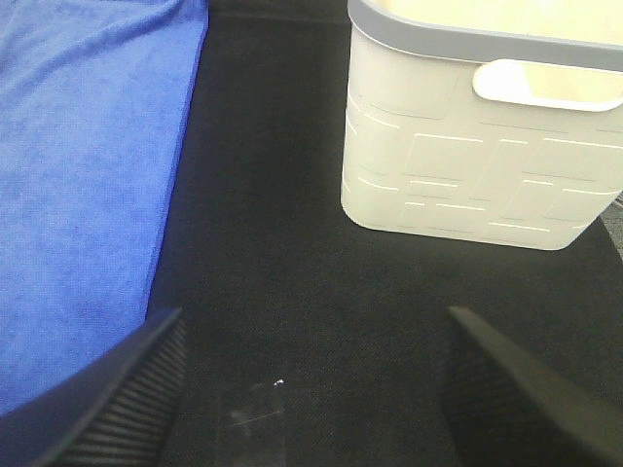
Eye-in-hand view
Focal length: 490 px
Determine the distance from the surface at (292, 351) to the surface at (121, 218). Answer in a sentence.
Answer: From the surface at (292, 351) to the surface at (121, 218) it is 19.6 cm.
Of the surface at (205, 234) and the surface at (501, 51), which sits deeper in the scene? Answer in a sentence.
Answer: Of the two, the surface at (205, 234) and the surface at (501, 51), the farther is the surface at (205, 234).
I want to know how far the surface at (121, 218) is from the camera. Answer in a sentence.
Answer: The distance between the camera and the surface at (121, 218) comes out to 43.4 cm.
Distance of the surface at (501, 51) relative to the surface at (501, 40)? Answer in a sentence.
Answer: The segment joining the surface at (501, 40) and the surface at (501, 51) has a length of 0.7 cm.
